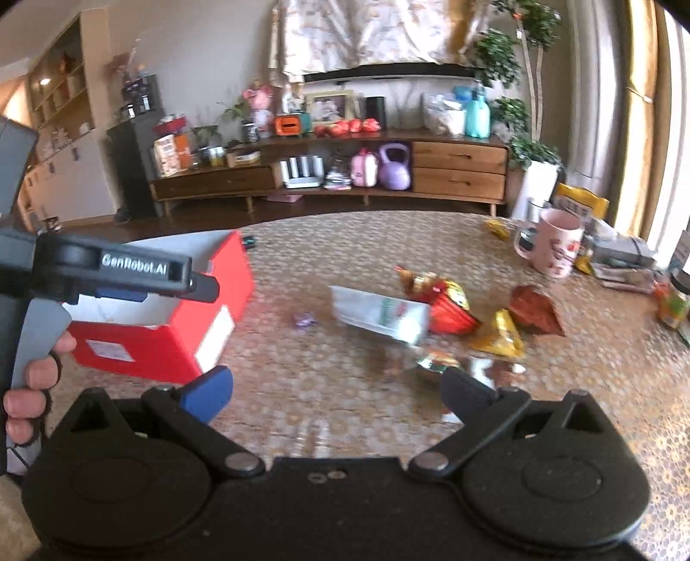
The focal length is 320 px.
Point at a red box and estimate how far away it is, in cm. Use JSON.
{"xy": [159, 338], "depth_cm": 30.3}
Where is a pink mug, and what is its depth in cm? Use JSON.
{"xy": [559, 228], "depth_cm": 40.7}
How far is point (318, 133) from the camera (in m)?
1.72
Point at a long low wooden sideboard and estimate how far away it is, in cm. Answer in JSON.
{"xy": [449, 168], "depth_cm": 153.5}
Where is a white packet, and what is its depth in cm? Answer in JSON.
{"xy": [403, 320], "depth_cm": 34.3}
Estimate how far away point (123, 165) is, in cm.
214.0
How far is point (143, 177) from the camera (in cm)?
214.9
